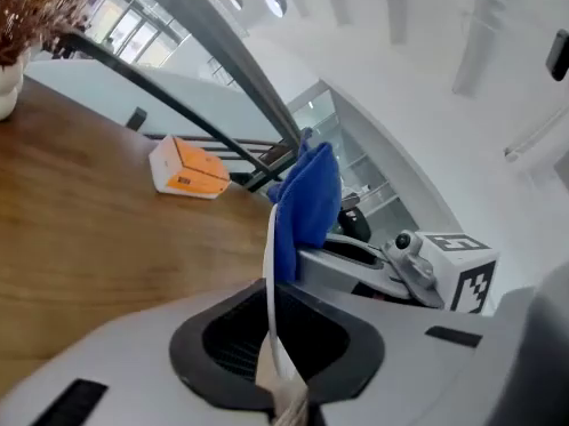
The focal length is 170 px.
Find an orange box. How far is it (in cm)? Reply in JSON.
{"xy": [183, 169], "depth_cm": 28.7}
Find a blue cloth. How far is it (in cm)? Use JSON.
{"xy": [307, 198], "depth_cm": 12.7}
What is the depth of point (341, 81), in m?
2.63
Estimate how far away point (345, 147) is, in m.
4.23
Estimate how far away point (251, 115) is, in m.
2.26
